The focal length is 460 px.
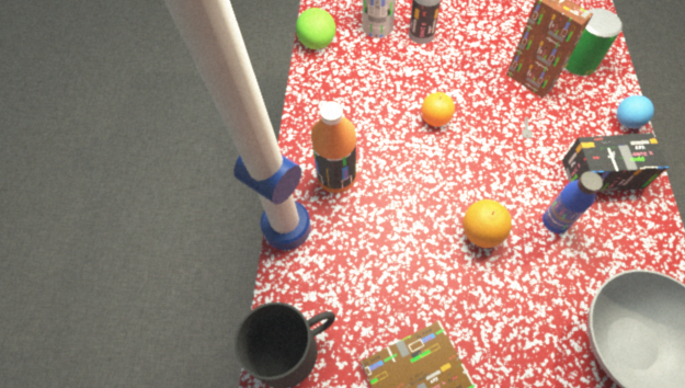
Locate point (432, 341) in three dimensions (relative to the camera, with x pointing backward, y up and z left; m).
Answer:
(-0.653, -0.210, -0.129)

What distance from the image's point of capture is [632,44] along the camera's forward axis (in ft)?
6.233

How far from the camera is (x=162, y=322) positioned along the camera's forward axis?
4.670ft

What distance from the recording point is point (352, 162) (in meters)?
0.721

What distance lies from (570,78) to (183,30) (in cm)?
78.7

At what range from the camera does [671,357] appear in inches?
24.66

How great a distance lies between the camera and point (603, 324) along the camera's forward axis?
655mm

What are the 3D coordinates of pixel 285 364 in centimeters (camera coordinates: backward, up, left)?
(-65.4, -23.7, 7.8)

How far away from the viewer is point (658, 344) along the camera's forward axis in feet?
2.101

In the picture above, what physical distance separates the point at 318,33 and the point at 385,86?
0.161 m

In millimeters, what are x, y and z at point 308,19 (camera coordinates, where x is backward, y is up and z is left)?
(-881, 332, 63)

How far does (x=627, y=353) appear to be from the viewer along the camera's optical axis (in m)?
0.637

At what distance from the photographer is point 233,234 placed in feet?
5.084

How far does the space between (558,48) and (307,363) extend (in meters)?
0.646

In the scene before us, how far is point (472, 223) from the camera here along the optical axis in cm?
68.4

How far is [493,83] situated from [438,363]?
54.1 centimetres
